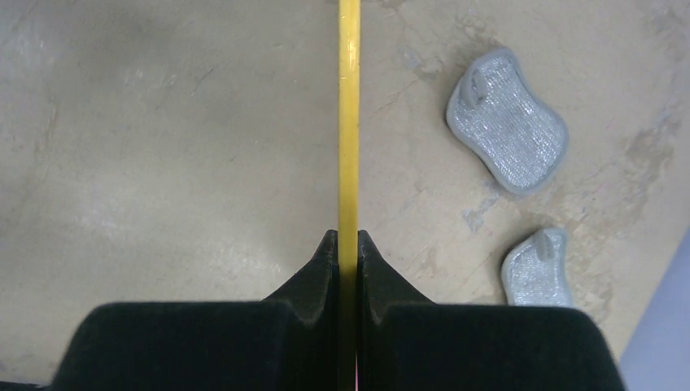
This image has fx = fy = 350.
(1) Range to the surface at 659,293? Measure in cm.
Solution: 53.8 centimeters.
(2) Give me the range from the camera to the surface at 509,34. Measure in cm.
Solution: About 33.2 centimeters.
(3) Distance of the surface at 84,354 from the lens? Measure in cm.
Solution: It's about 3.1 centimeters away.
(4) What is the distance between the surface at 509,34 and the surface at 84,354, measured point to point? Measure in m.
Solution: Approximately 0.388 meters.
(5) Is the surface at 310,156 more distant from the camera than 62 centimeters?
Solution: No
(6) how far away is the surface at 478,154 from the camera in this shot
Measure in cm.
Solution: Somewhere near 34.0 centimeters.
